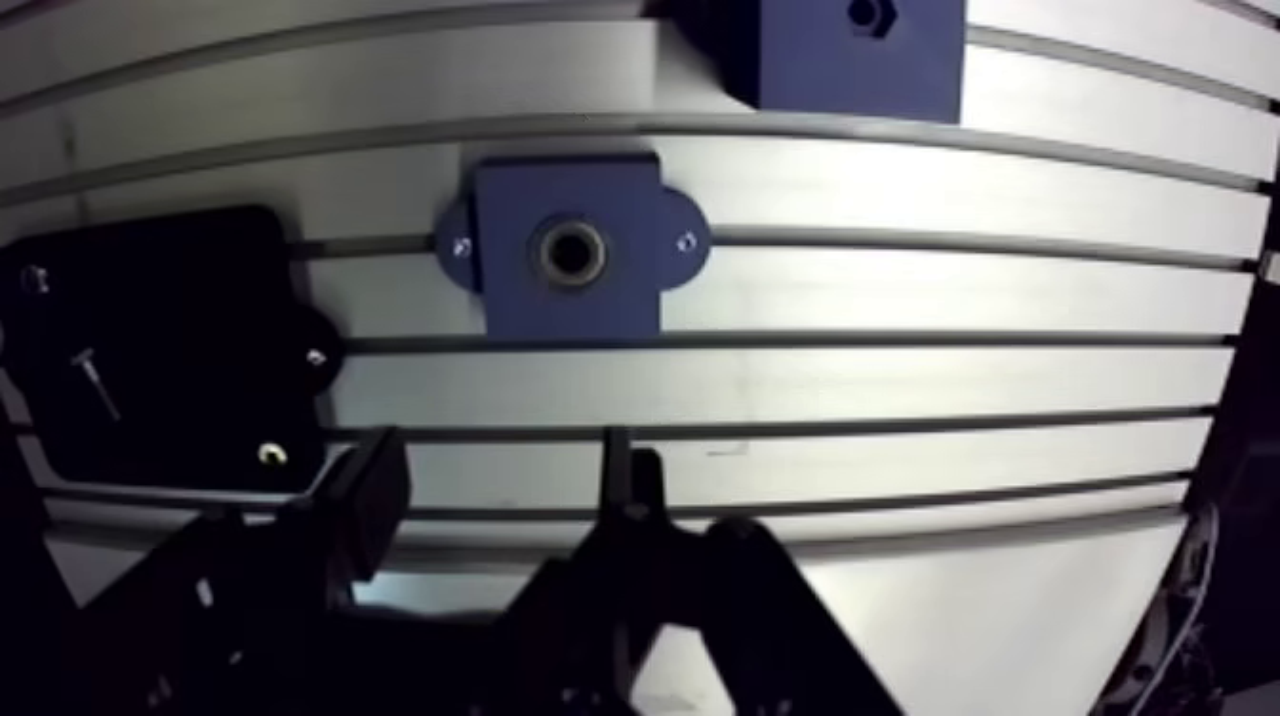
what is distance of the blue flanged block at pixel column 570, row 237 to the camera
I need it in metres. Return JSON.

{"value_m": 0.293}

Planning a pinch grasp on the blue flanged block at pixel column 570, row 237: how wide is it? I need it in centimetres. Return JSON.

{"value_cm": 7.6}

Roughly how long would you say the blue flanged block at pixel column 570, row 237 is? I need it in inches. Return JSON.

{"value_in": 4.6}

